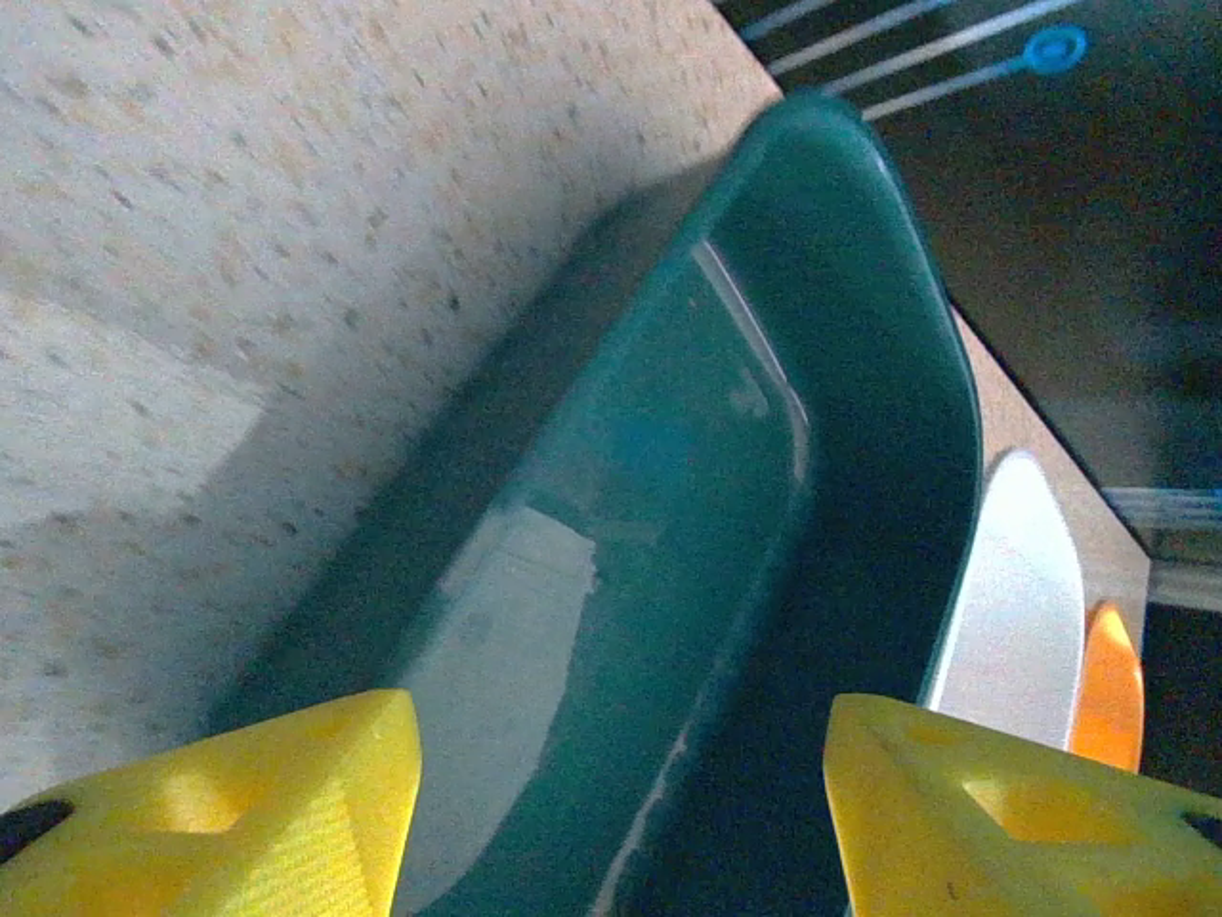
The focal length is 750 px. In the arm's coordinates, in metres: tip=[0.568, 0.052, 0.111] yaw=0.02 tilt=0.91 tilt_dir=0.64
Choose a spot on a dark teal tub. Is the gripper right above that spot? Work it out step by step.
Dark teal tub: pixel (764, 480)
Going straight down, the gripper lands at: (325, 625)
Gap right in the picture ≈ 0.158 m
Gap up in the picture ≈ 0.028 m
Picture right, in the arm's axes = (cos(yaw), sin(yaw)) = (cos(0.02), sin(0.02)) = (1.000, 0.020)
Picture up, in the arm's axes = (-sin(yaw), cos(yaw)) = (-0.020, 1.000)
Move = gap right * picture right + gap up * picture up = 0.158 * (1.000, 0.020) + 0.028 * (-0.020, 1.000) = (0.157, 0.031) m
Goal = tip + move = (0.568, 0.052) + (0.157, 0.031) = (0.725, 0.083) m
Distance to move = sqrt(0.157^2 + 0.031^2) = 0.160 m
Lined up (within 0.02 m)? 0.160 >= 0.02, so no
